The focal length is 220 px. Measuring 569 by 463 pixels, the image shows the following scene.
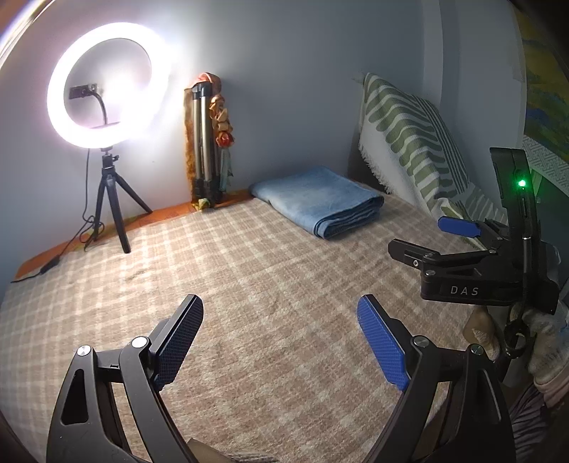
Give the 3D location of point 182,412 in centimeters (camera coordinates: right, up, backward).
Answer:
(-9.3, -16.4, -13.9)

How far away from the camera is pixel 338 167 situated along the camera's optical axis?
724 millimetres

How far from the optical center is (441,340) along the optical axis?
8.16 inches

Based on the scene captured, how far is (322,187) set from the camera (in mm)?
520

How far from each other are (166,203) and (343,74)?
633 mm

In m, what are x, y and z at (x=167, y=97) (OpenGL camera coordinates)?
(-0.234, 0.284, -0.336)

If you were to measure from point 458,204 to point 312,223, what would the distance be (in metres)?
0.652

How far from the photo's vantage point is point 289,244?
1.227 feet

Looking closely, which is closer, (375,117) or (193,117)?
(193,117)

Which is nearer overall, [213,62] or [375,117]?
[213,62]

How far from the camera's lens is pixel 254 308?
260 millimetres

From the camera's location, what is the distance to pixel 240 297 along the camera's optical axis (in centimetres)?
27.2

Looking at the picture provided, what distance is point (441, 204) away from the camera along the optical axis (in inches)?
19.39

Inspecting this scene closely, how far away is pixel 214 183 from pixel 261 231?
156 millimetres

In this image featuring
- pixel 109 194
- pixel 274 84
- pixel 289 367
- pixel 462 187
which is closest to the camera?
pixel 289 367

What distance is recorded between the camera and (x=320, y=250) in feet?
1.190

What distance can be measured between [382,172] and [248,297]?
575 mm

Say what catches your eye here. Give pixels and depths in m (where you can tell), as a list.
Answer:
- lit ring light (103, 86)
- green-striped cushion (413, 142): 0.523 m
- pants (320, 201): 0.460 m
- beige plaid blanket (249, 285): 0.292 m
- folded tripod (205, 142): 0.402 m
